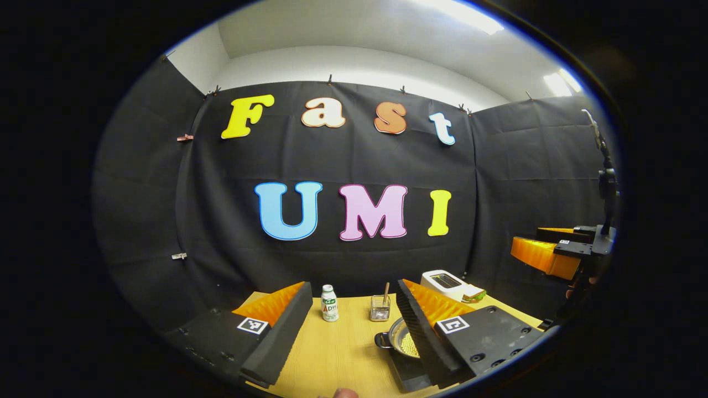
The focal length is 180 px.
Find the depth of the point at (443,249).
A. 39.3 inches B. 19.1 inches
A
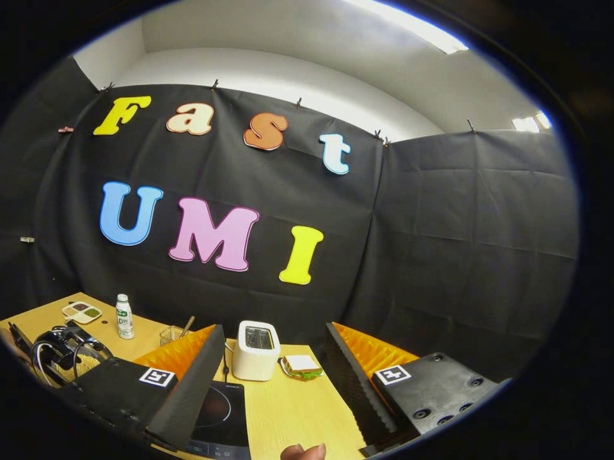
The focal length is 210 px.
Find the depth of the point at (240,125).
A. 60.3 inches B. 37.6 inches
B
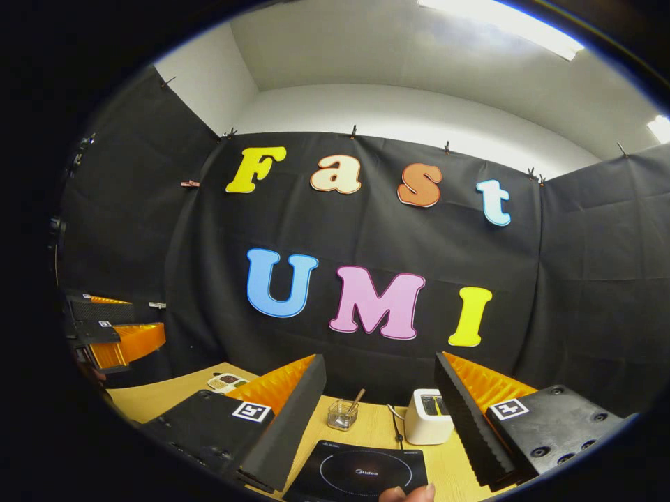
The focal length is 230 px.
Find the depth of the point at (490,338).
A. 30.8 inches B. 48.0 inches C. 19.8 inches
A
